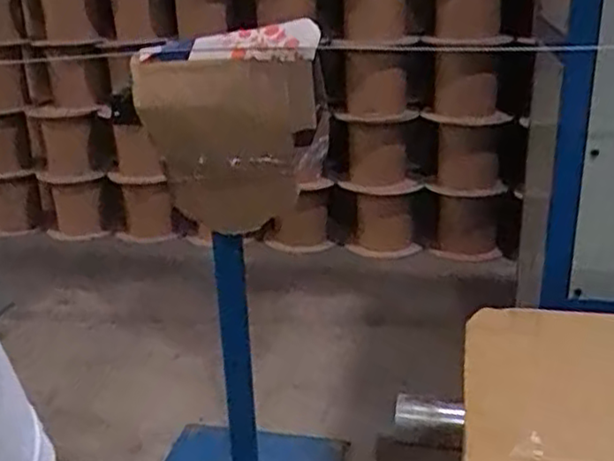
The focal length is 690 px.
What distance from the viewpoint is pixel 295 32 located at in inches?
51.23

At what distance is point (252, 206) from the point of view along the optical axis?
4.435ft

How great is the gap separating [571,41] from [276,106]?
0.572 meters

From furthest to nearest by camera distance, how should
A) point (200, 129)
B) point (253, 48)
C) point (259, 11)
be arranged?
point (259, 11), point (200, 129), point (253, 48)

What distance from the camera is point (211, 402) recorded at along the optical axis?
85.99 inches

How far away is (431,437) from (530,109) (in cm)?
116.3

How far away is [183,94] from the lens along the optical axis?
1293 millimetres

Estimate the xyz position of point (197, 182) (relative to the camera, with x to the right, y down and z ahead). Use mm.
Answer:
(-224, -98, 1417)

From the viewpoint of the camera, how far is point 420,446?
1634 millimetres

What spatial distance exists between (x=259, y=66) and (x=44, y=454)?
101.9 centimetres

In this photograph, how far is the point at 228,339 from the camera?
1.512 meters

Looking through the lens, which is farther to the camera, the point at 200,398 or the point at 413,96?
the point at 413,96

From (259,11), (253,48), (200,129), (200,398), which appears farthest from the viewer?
(259,11)

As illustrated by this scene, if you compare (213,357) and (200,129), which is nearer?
(200,129)

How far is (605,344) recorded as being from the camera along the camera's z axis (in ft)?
2.930

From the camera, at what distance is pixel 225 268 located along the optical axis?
1.435 m

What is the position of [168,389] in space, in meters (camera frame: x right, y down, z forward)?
(-0.459, 0.524, 2.281)

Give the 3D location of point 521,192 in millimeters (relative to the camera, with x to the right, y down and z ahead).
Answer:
(804, -144, 2614)

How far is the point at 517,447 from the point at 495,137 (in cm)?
210.2

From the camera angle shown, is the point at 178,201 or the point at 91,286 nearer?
the point at 178,201

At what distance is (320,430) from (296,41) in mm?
1194

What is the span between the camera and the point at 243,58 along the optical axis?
1.295 metres

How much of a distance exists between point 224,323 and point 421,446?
1.843ft
